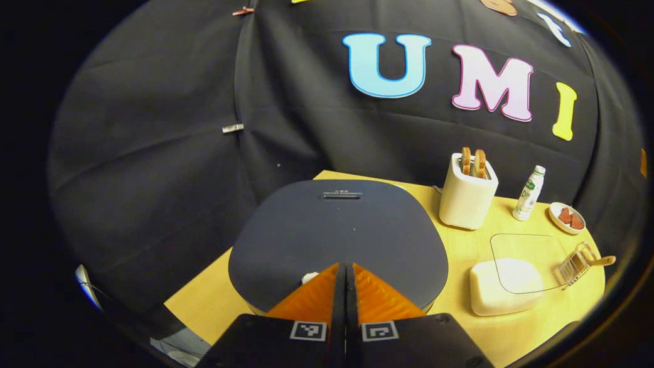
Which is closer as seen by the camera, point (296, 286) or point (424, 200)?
point (296, 286)

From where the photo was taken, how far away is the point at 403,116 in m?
0.668

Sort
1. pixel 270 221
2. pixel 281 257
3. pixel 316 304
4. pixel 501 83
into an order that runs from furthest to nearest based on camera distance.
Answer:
pixel 501 83
pixel 270 221
pixel 281 257
pixel 316 304

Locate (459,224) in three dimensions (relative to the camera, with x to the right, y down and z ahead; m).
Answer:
(0.354, 0.129, 0.446)

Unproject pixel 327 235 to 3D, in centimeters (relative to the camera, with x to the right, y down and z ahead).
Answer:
(0.0, 5.3, 17.4)

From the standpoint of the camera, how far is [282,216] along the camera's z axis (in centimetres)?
20.3

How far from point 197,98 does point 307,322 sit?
87.0cm

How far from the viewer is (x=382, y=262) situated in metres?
0.142

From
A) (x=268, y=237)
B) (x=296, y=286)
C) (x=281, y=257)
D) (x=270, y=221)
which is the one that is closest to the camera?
(x=296, y=286)

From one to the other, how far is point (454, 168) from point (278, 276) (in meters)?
0.499

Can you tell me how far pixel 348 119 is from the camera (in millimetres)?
738

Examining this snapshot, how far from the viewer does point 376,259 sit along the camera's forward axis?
146mm

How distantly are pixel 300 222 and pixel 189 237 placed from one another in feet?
2.608

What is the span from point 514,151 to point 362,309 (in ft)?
2.822

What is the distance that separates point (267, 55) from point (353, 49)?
37.7 centimetres

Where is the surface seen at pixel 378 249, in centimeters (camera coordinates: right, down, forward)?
(4.2, 6.3, 15.6)

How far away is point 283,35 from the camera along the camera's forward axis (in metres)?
0.618

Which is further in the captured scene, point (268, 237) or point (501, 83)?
point (501, 83)

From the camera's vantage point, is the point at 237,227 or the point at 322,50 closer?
the point at 322,50

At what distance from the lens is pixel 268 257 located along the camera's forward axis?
0.152m

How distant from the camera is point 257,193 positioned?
102.6 cm

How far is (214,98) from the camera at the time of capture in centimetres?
68.7

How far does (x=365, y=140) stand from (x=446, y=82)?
415mm
